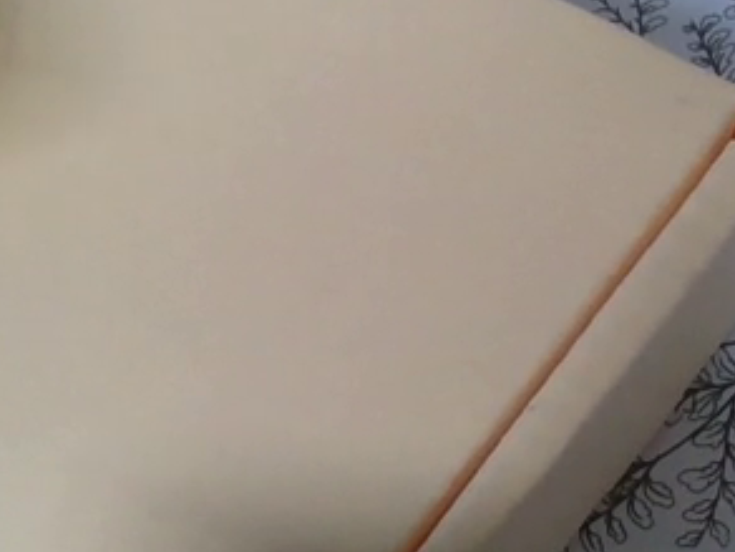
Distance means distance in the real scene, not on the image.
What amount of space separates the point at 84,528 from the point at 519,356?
0.169 ft

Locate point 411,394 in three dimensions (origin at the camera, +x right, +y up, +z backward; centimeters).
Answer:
(0.5, -1.2, -10.2)

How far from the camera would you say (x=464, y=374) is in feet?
0.333

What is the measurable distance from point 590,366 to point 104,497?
0.055 m

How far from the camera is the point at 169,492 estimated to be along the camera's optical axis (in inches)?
4.21

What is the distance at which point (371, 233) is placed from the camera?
0.111m

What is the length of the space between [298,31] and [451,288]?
41 mm

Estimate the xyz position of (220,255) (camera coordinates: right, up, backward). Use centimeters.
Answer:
(-1.7, 0.2, -11.6)

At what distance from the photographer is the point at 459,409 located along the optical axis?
0.100 metres

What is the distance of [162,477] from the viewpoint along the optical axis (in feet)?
0.354

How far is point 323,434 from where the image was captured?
0.104 m

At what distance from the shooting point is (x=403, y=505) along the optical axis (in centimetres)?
9.9

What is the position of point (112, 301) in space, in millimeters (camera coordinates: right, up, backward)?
(-30, -3, -118)

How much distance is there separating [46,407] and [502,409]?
5.4 centimetres

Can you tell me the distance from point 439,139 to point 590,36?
0.071 feet

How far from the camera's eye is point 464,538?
9.7 centimetres

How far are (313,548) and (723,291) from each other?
0.056 m

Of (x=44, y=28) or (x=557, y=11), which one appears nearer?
(x=557, y=11)

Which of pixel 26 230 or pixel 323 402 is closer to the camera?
pixel 323 402

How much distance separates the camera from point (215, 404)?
109 mm
